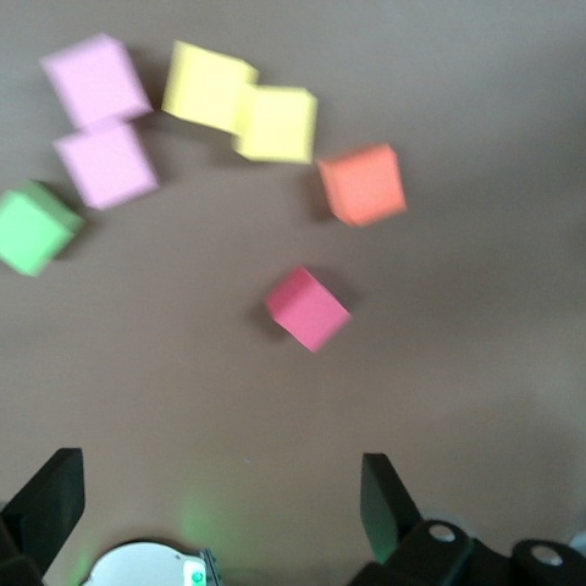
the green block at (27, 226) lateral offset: Left 200 mm
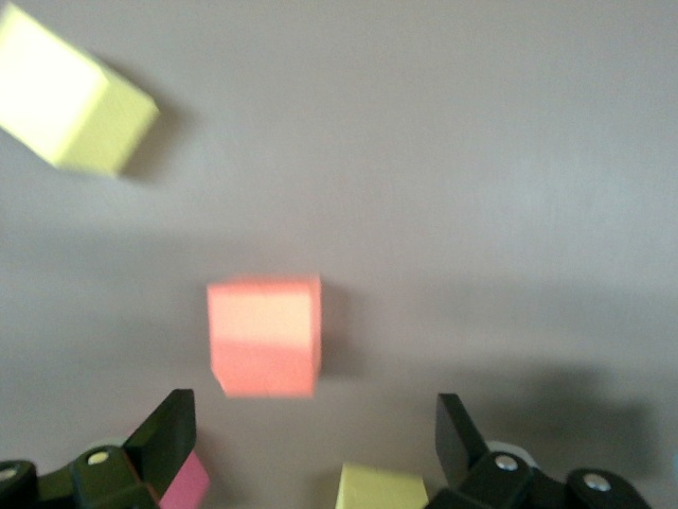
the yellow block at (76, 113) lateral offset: Left 139 mm
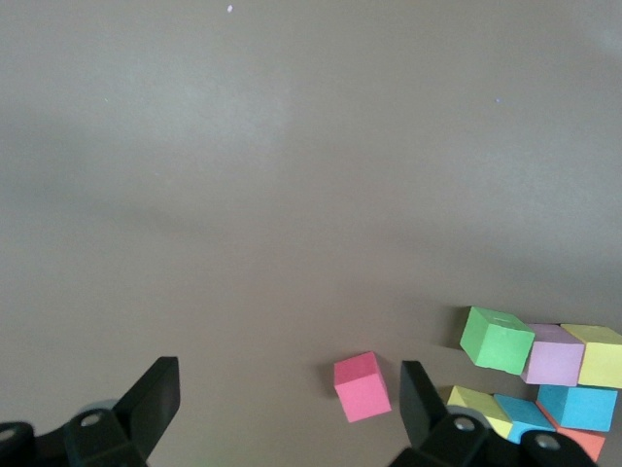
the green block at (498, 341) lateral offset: Right 241 mm
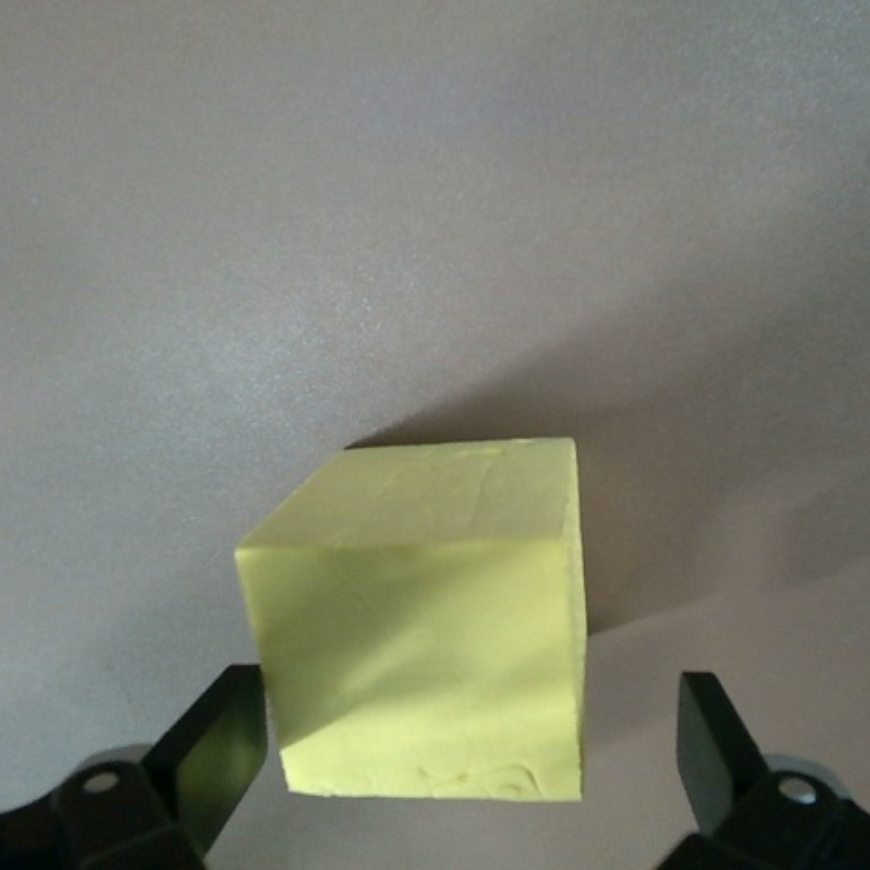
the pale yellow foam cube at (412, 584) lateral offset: Left 9 mm
